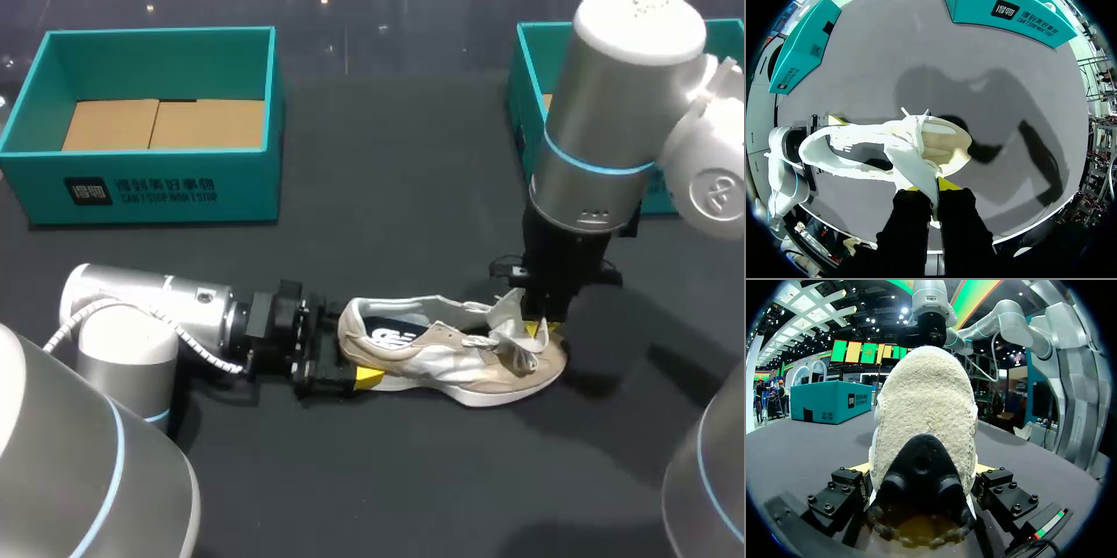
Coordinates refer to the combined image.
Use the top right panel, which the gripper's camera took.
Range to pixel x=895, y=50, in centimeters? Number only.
20.5
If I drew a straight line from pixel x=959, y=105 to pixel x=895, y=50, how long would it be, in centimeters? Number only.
17.5
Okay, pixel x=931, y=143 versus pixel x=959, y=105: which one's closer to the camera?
pixel x=931, y=143
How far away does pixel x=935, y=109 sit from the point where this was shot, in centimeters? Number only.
21.3
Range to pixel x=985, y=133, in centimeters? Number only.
21.3
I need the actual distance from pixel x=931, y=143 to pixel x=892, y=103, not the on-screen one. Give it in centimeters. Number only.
11.6
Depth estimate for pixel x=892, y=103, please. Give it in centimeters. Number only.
21.5
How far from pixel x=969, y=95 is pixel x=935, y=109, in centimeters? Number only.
6.6
